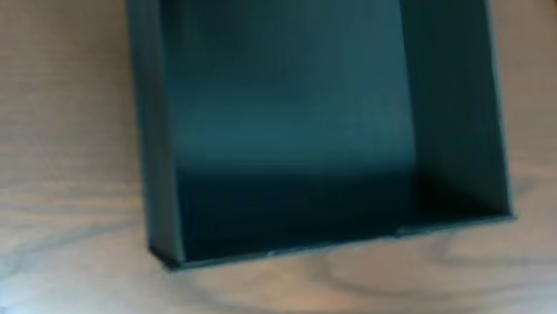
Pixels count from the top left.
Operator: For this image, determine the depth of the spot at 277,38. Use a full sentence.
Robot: The depth at the spot at 277,38 is 323 millimetres.
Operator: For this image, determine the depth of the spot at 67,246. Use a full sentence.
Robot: The depth at the spot at 67,246 is 262 millimetres.
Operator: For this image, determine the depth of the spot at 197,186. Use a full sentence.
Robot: The depth at the spot at 197,186 is 294 millimetres.
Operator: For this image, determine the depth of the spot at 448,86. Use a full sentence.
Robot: The depth at the spot at 448,86 is 327 millimetres.
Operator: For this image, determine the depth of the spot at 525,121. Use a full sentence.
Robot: The depth at the spot at 525,121 is 400 millimetres.
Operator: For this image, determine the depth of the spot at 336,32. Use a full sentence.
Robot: The depth at the spot at 336,32 is 340 millimetres.
